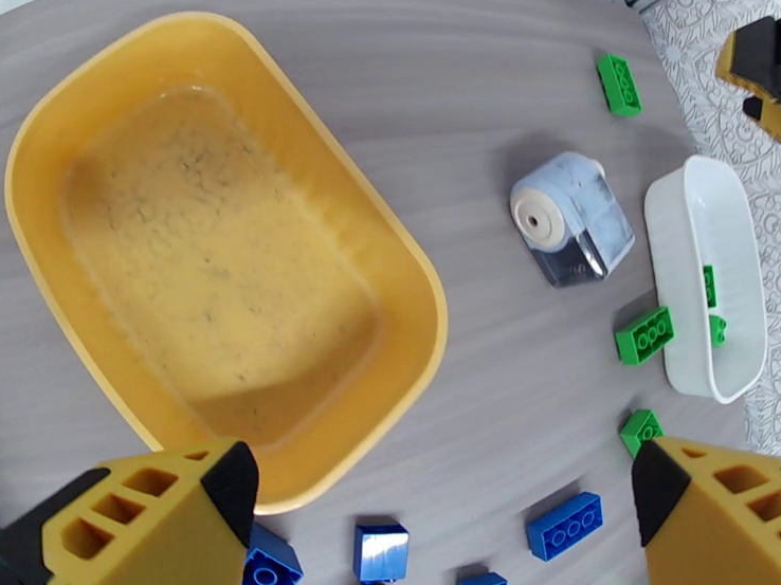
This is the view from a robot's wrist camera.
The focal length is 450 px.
Question: Assuming the lens faces north, is the stray green lego located at <650, 333> west or east of the blue brick located at <380, 559>?
a. west b. east
Answer: b

Question: Pushing the stray green lego located at <650, 333> away from the blue brick located at <380, 559>: right or left, camera view?
a. right b. left
Answer: a

